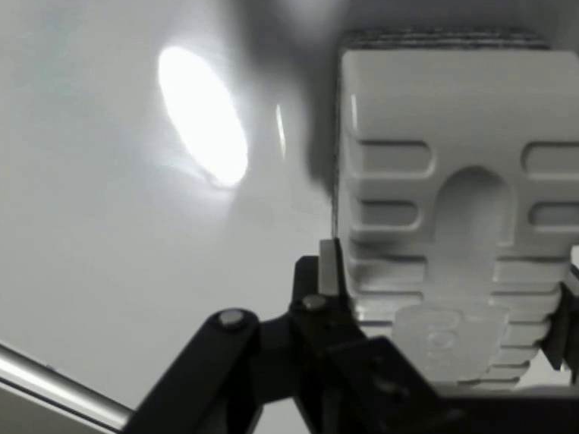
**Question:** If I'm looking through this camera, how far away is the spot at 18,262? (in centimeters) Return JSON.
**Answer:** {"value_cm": 18.6}

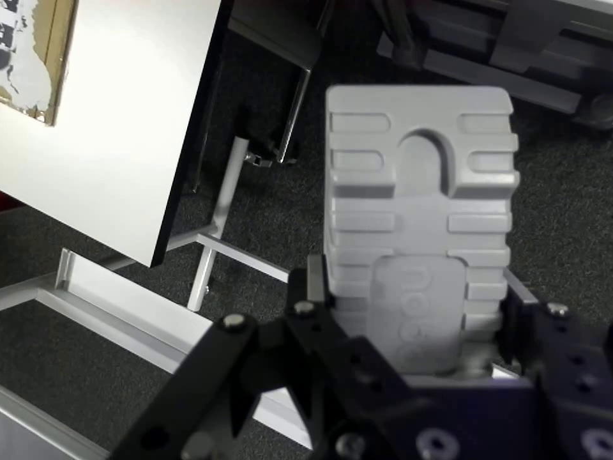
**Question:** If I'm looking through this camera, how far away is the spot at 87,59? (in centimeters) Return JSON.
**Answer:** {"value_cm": 55.9}

